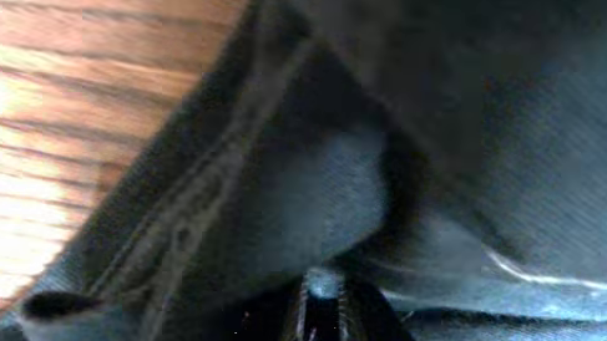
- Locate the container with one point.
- I can't tell, because I don't see any container.
